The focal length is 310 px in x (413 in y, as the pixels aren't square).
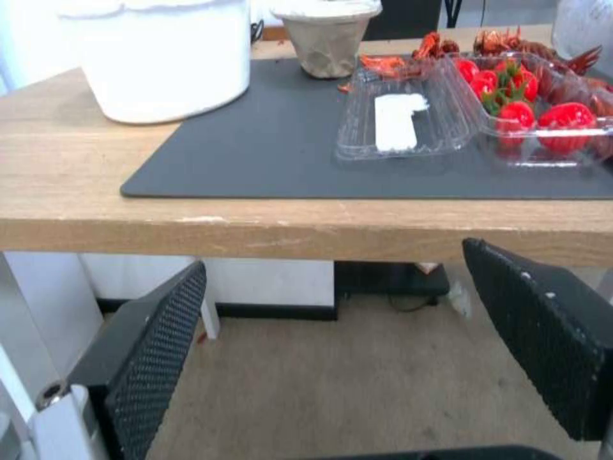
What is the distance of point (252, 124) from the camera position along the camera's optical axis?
0.327 m

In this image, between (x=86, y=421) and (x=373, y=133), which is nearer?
(x=86, y=421)

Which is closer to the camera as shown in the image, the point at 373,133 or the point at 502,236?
the point at 502,236

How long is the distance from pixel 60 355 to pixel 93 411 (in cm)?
122.0

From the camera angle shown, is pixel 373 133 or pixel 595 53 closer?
pixel 373 133

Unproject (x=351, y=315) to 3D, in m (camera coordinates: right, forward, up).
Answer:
(0.168, 1.134, -0.229)

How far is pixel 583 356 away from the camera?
2.65 inches

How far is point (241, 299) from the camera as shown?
1.138 metres

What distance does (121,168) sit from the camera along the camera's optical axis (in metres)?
0.276

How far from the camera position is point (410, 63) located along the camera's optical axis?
395 millimetres

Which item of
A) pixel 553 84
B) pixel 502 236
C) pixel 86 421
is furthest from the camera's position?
pixel 553 84

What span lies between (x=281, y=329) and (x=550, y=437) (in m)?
0.804

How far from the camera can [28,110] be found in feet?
1.362

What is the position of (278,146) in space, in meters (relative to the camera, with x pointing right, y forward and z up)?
(-0.025, 0.284, 0.058)

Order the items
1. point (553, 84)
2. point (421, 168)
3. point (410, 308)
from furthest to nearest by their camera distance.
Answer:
point (410, 308)
point (553, 84)
point (421, 168)

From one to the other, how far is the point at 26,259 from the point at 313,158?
1.022 metres

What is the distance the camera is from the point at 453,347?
3.350ft

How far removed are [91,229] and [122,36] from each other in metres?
0.160

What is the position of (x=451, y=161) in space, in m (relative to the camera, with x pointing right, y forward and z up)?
(0.114, 0.242, 0.041)

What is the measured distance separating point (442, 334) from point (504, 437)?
0.281 metres

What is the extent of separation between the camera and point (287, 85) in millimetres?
421

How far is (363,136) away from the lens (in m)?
0.280

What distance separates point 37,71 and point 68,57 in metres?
0.097
